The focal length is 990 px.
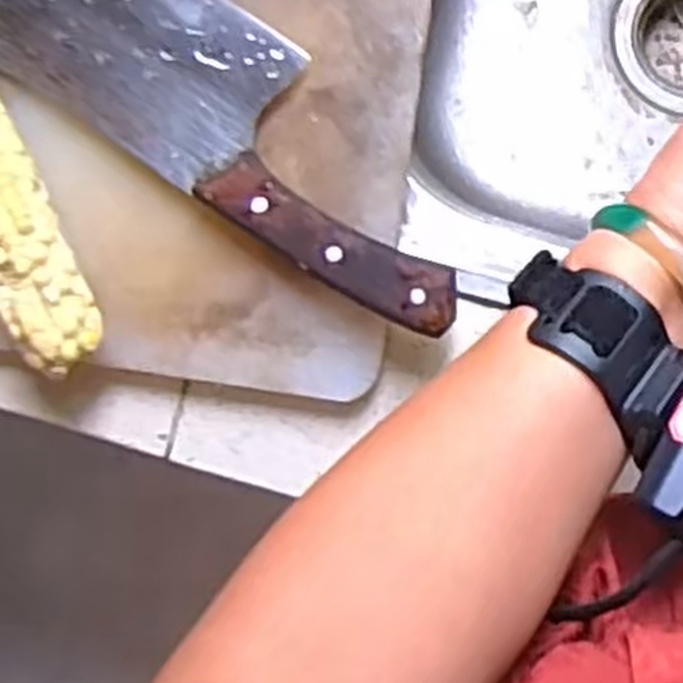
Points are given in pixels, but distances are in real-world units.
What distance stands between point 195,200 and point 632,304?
213 mm

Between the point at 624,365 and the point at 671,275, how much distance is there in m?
0.04

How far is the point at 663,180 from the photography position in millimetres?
354

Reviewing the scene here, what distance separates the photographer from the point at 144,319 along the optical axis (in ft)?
1.57

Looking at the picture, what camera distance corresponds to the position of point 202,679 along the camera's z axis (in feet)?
0.96

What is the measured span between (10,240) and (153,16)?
12.2 centimetres

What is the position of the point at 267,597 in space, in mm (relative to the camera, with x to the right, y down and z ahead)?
(-21, 72, 304)

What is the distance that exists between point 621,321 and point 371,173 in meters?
0.17

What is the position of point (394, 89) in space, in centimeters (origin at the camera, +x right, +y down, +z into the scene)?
(2.5, -11.7, 44.9)

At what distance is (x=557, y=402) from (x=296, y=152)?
0.20 meters

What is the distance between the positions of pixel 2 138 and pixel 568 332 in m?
0.28

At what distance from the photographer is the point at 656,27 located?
2.040 ft

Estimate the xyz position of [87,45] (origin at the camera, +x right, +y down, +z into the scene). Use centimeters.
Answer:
(-12.0, -14.1, 46.3)

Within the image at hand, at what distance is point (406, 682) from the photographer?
0.969 ft

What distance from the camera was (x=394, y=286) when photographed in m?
0.43

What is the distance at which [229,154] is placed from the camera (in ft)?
1.49

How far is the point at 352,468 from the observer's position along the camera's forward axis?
0.32 m

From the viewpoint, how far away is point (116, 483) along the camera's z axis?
5.164 ft
